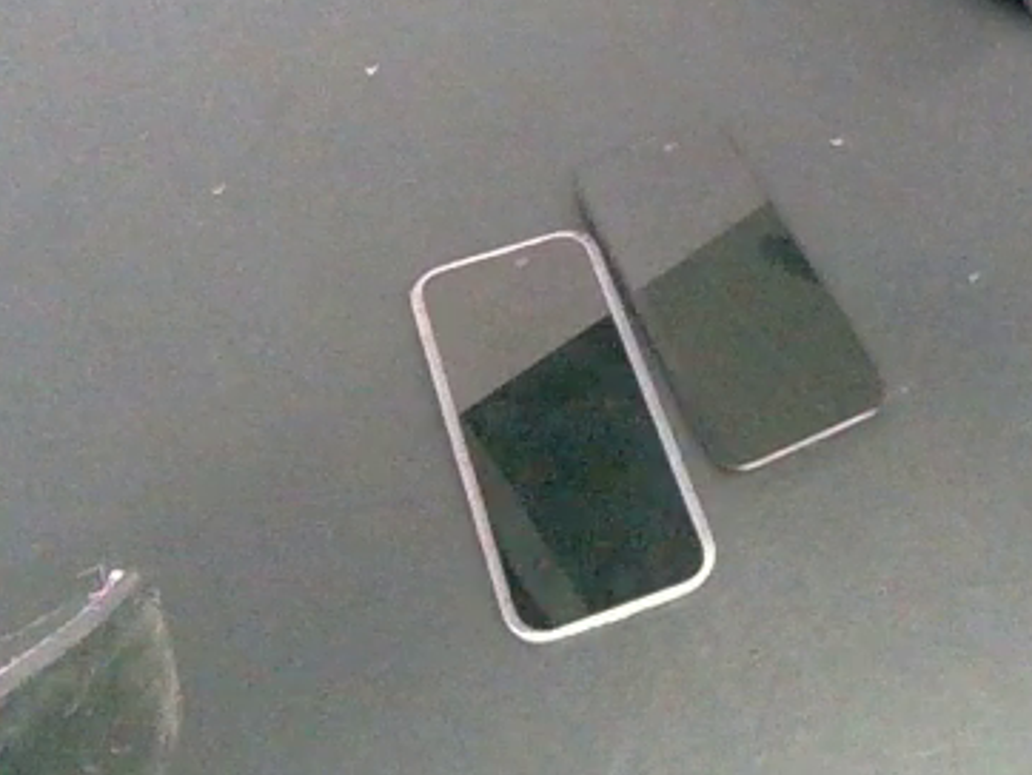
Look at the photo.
<question>Determine whether the phone @ [585, 514] is wider than 0.14 m.</question>
<answer>no</answer>
